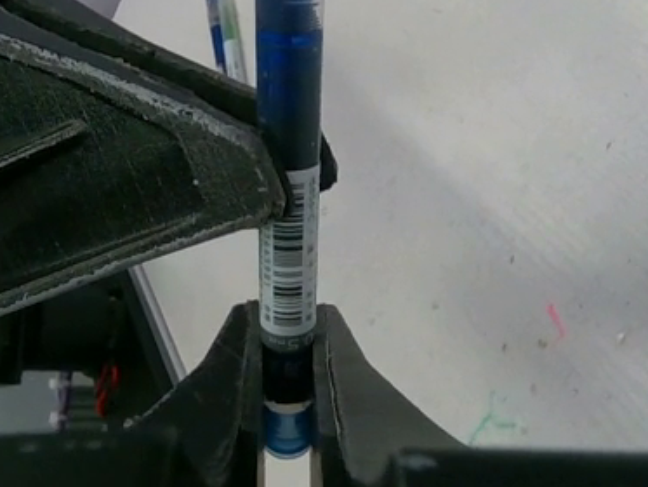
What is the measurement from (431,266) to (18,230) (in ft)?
0.648

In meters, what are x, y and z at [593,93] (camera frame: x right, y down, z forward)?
(0.097, -0.054, 0.247)

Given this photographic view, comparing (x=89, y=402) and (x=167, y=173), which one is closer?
(x=167, y=173)

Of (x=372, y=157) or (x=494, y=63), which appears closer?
(x=494, y=63)

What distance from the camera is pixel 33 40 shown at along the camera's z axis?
10.8 cm

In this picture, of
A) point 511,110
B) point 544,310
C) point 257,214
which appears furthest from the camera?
point 511,110

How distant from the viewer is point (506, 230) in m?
0.268

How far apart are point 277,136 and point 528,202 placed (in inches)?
7.19

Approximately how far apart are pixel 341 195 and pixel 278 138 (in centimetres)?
24.0

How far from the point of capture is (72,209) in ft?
0.383

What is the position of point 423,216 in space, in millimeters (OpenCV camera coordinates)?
(43, -12, 300)

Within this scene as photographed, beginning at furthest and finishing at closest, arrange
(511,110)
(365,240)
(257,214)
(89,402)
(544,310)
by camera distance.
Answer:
1. (89,402)
2. (365,240)
3. (511,110)
4. (544,310)
5. (257,214)

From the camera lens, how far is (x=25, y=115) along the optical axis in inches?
4.47

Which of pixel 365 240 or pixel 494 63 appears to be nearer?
pixel 494 63

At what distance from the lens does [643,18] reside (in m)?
0.236

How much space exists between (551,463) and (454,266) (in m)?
0.252

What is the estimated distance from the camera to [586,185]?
0.246 meters

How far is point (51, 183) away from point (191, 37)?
0.390 meters

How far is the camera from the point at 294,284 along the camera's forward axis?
4.38 inches

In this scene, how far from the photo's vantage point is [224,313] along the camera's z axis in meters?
0.402

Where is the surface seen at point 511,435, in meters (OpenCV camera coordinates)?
(0.068, 0.070, 0.256)

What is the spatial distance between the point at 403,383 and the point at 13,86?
8.69 inches

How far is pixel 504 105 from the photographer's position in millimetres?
275
